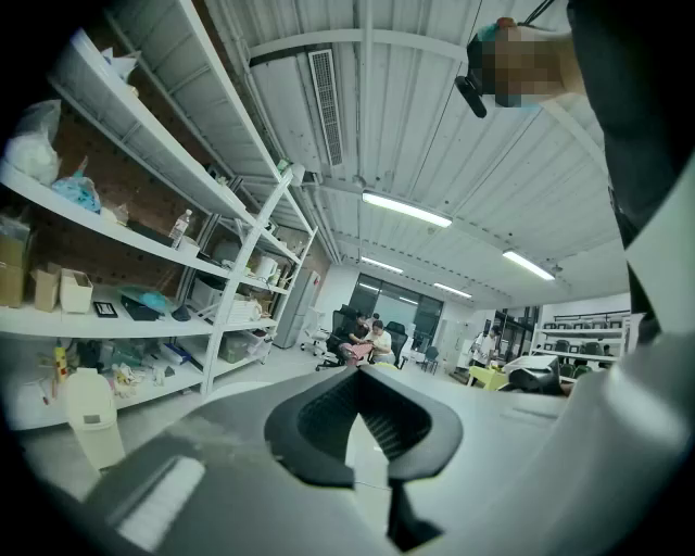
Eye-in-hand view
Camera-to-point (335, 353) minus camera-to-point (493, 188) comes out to 3.0 ft.
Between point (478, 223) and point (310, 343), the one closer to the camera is point (478, 223).
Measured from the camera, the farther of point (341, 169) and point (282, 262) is point (282, 262).
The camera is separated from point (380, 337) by 7.6 ft.
